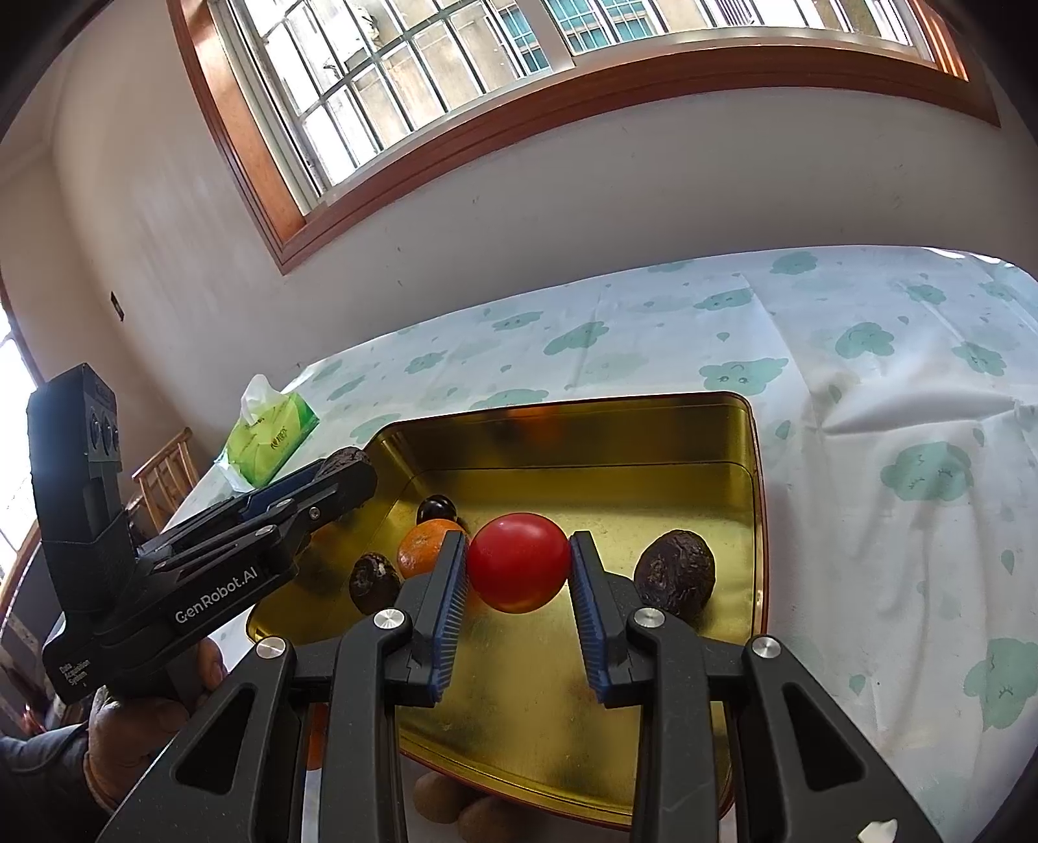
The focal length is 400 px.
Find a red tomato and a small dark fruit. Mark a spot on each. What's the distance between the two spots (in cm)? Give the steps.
Red tomato: at (517, 557), depth ≈ 10.5 cm
Small dark fruit: at (438, 504), depth ≈ 22.9 cm
Offset across the image ≈ 4.7 cm
Depth offset = 22.9 - 10.5 = 12.4 cm
Total distance = √(offset across the image² + depth offset²) = √(4.7² + 12.4²) = 13.3 cm
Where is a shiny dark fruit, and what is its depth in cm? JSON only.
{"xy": [675, 578], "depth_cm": 13.6}
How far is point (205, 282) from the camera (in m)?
0.922
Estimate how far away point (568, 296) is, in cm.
47.3
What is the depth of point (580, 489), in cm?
22.7
